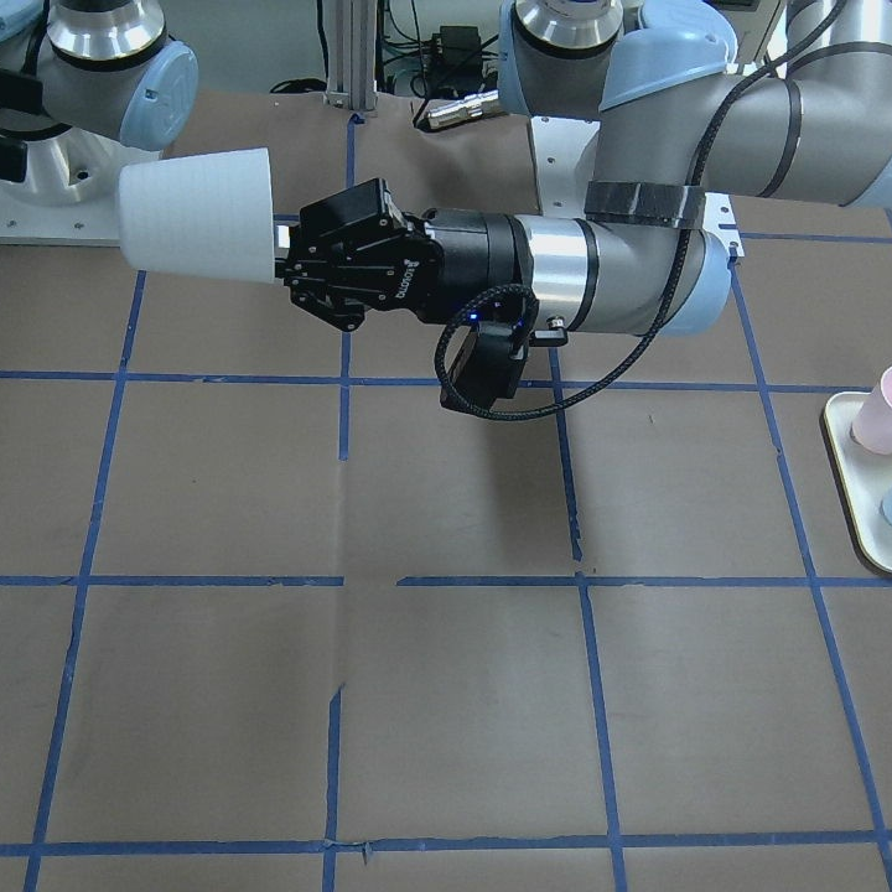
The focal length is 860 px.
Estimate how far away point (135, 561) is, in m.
0.852
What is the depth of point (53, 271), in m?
1.033
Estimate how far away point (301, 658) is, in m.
0.813
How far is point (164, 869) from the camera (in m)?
0.717
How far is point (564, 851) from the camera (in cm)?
73.9
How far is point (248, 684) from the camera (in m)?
0.796
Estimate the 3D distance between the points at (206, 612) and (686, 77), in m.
0.610
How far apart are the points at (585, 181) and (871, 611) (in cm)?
61.1
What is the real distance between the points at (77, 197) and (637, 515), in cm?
76.9
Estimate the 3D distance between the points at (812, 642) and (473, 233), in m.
0.563
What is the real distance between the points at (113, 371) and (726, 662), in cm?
71.0
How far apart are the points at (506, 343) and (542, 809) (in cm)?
45.4
